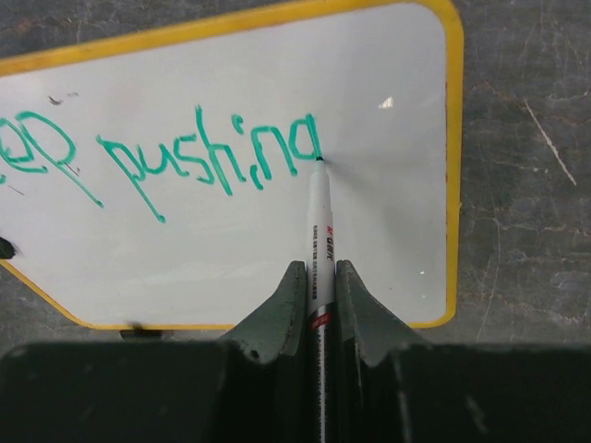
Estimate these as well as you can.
As far as I can tell, point [571, 61] is 10.2in from the camera.
The camera's distance to point [282, 385] comes out to 2.5in.
From the camera's viewpoint, the closer of point [196, 283] and point [284, 397] is point [284, 397].
